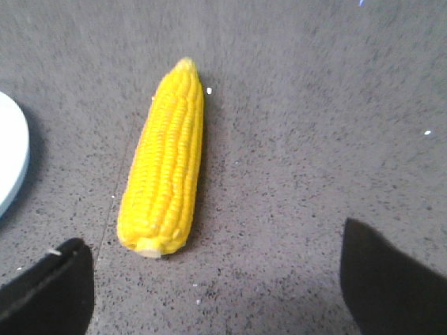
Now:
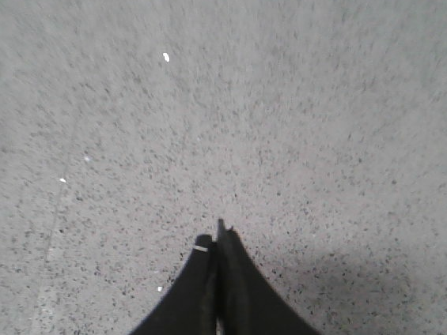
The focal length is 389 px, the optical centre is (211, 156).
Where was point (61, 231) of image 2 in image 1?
[109, 242]
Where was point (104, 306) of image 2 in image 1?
[146, 316]
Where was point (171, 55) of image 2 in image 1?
[213, 89]
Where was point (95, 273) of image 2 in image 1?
[138, 284]
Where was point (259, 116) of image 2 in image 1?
[295, 144]
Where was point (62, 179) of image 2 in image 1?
[112, 196]
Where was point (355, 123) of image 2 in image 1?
[390, 153]
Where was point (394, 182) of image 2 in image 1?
[430, 210]
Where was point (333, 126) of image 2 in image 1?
[368, 156]
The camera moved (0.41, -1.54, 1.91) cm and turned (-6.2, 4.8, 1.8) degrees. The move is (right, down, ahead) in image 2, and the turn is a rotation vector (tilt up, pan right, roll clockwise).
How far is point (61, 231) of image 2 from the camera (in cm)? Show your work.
Match in image 1: (109, 242)
Lens distortion: small
Corrected for the turn = (109, 242) rotated by (6.2, -4.8, -1.8) degrees = (78, 204)
Disparity in y = 204 - 231 = -27 px
Pixels from centre = 204 - 156 = 48 px
Depth = (focal length * move down - pixels from centre * move ahead) / disparity = (389 * (-1.54) - 48 * 1.91) / (-27) = (-599.06 - 91.68) / (-27) = -690.74 / (-27) = 25.6 cm
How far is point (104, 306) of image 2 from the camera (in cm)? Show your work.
Match in image 1: (146, 316)
Lens distortion: small
Corrected for the turn = (146, 316) rotated by (6.2, -4.8, -1.8) degrees = (119, 273)
Disparity in y = 273 - 306 = -33 px
Pixels from centre = 273 - 156 = 117 px
Depth = (focal length * move down - pixels from centre * move ahead) / disparity = (389 * (-1.54) - 117 * 1.91) / (-33) = (-599.06 - 223.47) / (-33) = -822.53 / (-33) = 24.9 cm
